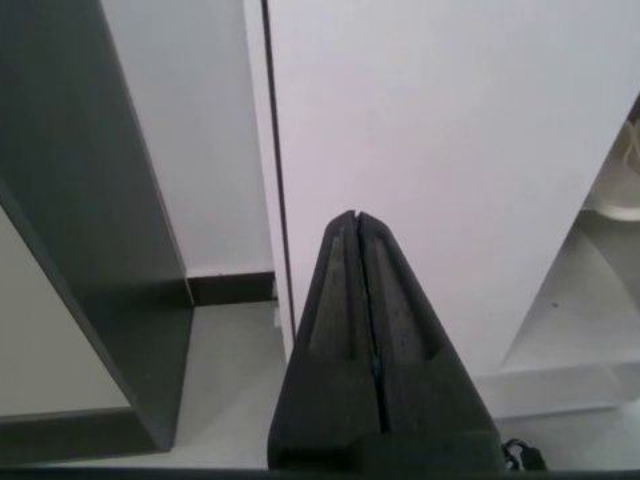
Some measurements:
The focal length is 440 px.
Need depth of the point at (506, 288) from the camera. The point at (506, 288) sits about 39.9 centimetres away.
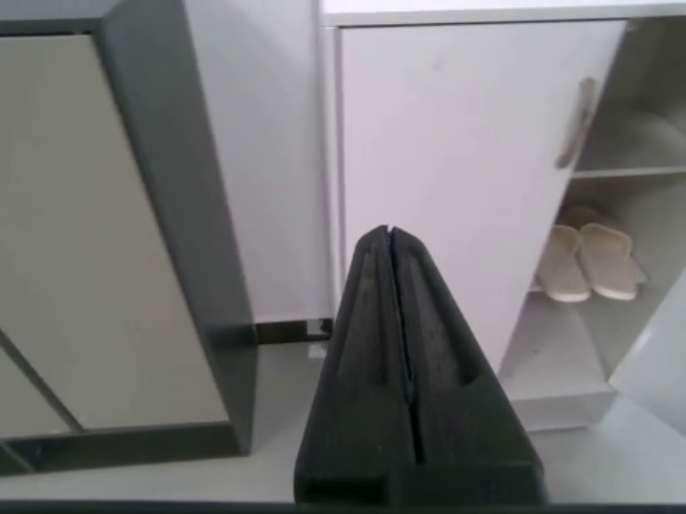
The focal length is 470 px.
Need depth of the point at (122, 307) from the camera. The point at (122, 307) sits about 54.6 centimetres away.
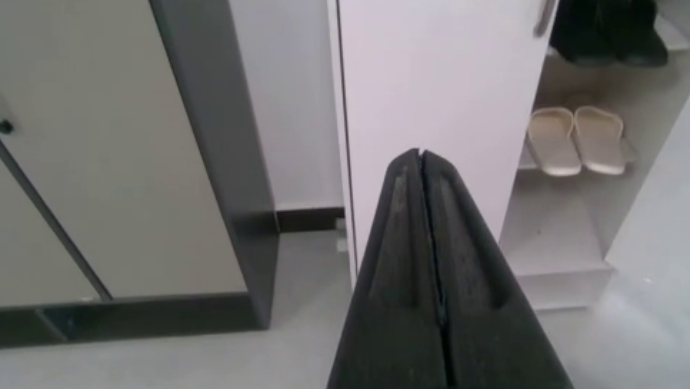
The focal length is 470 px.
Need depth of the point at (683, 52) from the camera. The point at (683, 52) sits about 57.4 centimetres away.
